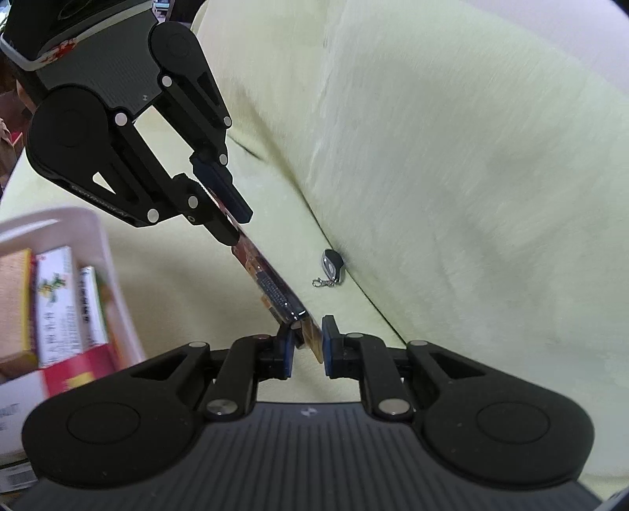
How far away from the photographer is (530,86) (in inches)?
7.64

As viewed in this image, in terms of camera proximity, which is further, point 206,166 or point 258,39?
point 258,39

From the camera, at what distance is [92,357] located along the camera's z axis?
0.430 ft

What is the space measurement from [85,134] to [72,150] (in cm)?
1.1

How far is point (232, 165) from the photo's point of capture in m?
0.579

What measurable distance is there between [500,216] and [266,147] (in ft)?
1.559

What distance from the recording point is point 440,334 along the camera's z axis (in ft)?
1.020

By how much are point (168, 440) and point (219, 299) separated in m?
0.302

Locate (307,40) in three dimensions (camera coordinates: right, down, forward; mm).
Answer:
(1, -382, 437)

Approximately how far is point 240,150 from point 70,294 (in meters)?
0.525

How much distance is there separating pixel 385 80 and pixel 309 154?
0.596 ft

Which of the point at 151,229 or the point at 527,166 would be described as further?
the point at 151,229

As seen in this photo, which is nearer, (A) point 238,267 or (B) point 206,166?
(B) point 206,166

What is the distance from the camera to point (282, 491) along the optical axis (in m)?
0.036

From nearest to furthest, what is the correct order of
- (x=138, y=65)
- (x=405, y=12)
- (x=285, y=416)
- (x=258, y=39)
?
(x=285, y=416) < (x=138, y=65) < (x=405, y=12) < (x=258, y=39)

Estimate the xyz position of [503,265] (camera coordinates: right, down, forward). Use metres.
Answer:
(0.190, 0.013, 0.242)

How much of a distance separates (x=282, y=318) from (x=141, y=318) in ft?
0.730

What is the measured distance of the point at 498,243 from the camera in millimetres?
245

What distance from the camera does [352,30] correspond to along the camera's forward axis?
0.351 m

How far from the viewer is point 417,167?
308 millimetres

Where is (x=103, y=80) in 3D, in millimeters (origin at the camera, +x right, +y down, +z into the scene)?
(-107, -90, 108)

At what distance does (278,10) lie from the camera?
0.492 metres

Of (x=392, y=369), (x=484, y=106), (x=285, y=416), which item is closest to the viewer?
(x=285, y=416)
